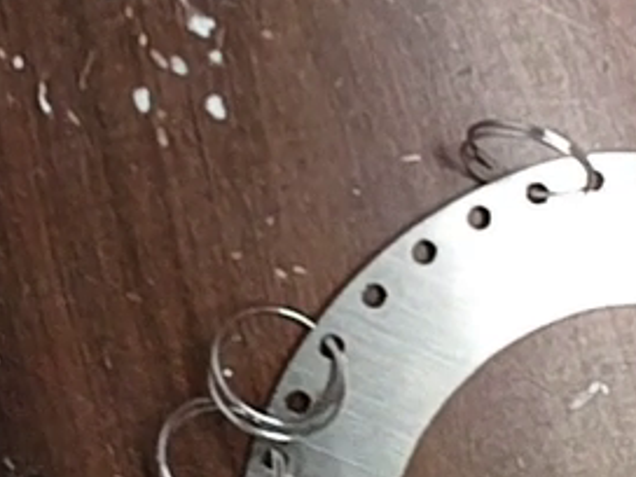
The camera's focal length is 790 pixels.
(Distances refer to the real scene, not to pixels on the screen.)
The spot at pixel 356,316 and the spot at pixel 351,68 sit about 1.7 inches from each other.
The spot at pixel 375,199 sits 5.4 inches from the camera.
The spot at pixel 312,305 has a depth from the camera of 5.4 inches.
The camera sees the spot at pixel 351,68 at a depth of 5.4 inches.
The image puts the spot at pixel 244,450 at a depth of 5.4 inches.
